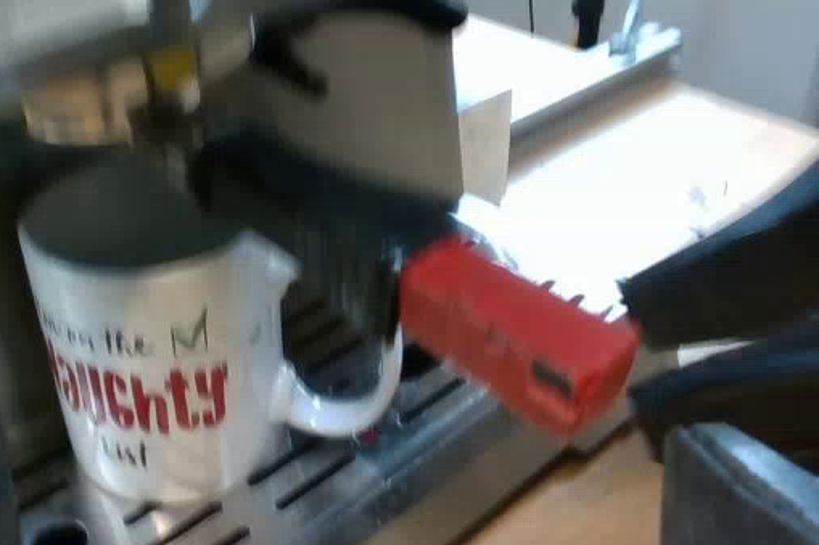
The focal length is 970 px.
Taking its longest dimension, the red-ended handle measures about 4.8 centimeters.
Taking depth into account, the red-ended handle located at <552, 359> and the mug located at <160, 295> are 14.2 centimeters apart.
From the camera's viewpoint, the closer of the mug and the red-ended handle is the red-ended handle.
The width across the red-ended handle works out to 2.2 centimeters.
